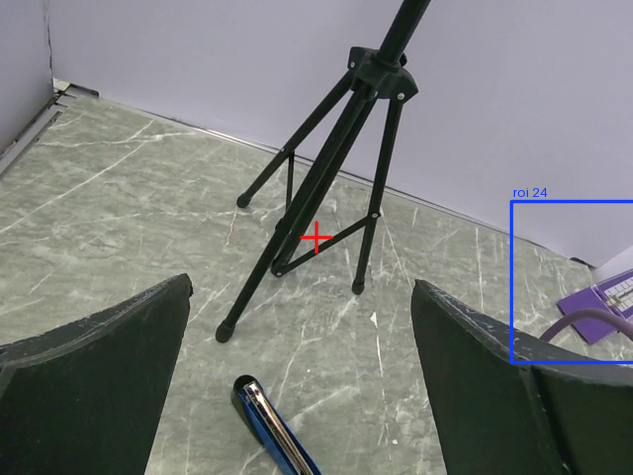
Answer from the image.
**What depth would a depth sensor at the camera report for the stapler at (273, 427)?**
14.9 inches

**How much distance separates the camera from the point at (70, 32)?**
22.4 inches

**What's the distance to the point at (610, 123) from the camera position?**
26.0 inches

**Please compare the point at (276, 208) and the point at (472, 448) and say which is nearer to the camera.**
the point at (472, 448)

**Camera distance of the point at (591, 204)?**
31.3 inches

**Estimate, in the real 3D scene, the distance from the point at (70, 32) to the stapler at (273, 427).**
24.4 inches

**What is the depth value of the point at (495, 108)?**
25.6 inches

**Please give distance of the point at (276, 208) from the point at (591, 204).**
26.0 inches

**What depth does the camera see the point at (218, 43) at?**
22.9 inches

